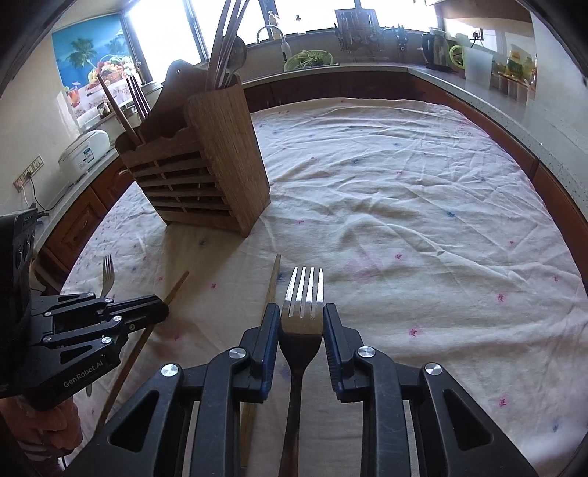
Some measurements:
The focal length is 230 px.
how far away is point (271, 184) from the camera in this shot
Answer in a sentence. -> From the lens, point (271, 184) is about 0.266 m away.
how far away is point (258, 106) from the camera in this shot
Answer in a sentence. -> From the lens, point (258, 106) is about 1.045 m away.
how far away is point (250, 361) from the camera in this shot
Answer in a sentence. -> From the lens, point (250, 361) is about 0.076 m away.
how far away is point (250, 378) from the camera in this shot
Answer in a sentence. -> From the lens, point (250, 378) is about 0.070 m away.
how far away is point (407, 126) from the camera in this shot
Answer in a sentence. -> From the lens, point (407, 126) is about 0.320 m away.
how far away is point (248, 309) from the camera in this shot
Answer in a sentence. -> From the lens, point (248, 309) is about 0.166 m away.
